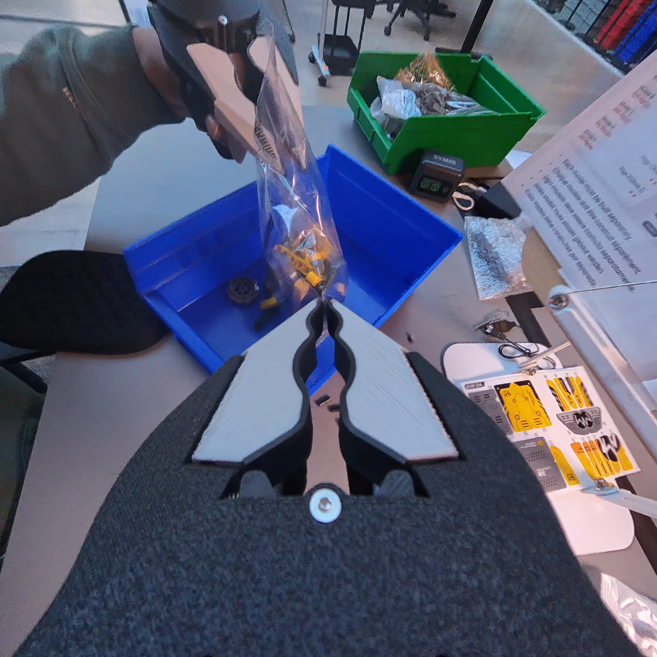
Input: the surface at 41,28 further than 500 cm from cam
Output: Nope.
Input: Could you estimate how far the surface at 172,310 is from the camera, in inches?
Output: I'd say 11.2 in.
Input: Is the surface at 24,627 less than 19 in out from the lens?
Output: Yep.
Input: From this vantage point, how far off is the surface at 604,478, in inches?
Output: About 12.0 in.
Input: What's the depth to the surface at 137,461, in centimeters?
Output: 6.3 cm or so.
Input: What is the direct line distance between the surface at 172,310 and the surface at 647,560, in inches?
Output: It comes to 21.6 in.
